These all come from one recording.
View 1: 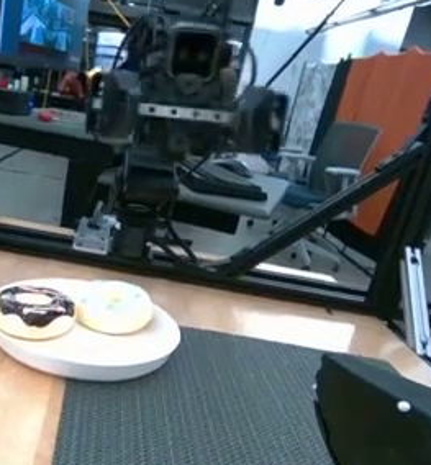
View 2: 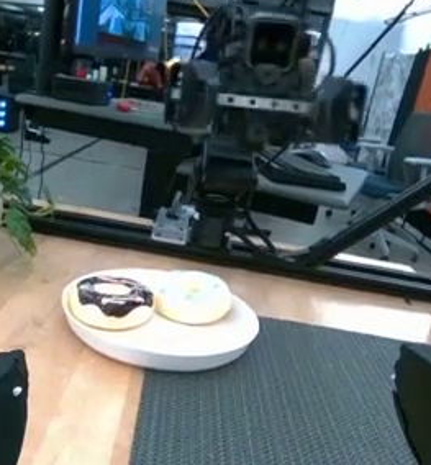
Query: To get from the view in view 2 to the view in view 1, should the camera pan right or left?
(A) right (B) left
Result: A
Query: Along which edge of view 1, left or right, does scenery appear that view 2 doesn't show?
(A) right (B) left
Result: A
